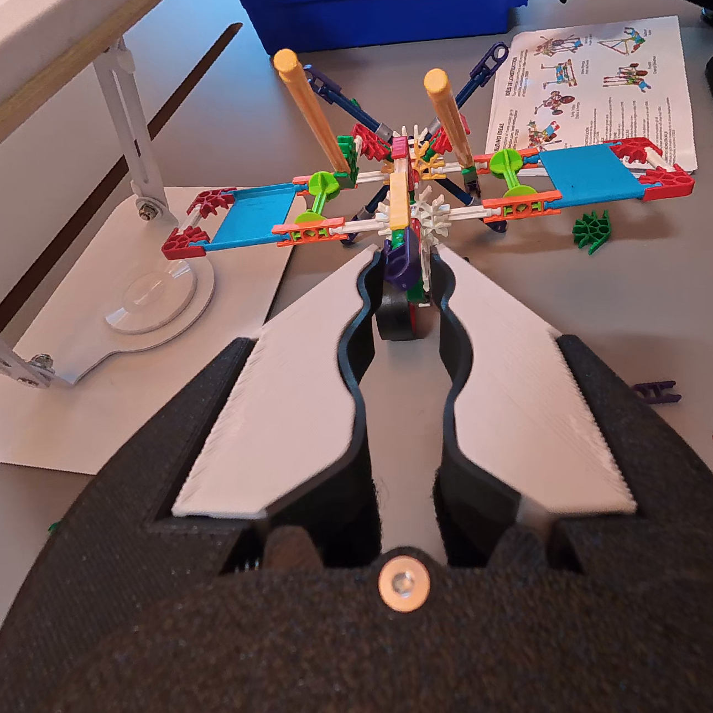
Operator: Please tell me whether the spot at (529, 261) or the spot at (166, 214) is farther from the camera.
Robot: The spot at (166, 214) is further.
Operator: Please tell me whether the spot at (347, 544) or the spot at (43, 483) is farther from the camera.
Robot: The spot at (43, 483) is further.
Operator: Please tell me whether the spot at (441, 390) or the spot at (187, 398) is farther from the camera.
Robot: The spot at (441, 390) is further.
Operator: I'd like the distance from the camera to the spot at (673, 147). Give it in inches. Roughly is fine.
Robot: 11 inches or so.
